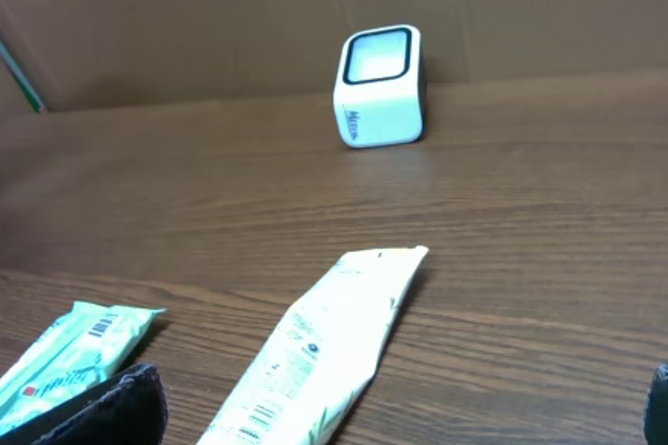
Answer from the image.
Query: If I'm looking into the lens and want the tube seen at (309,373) moved next to the teal packet seen at (80,349), do I move it to my left or right?
Result: right
Query: If the picture were rotated 90 degrees to the left, would the teal packet seen at (80,349) sit above or below the tube?
Result: below
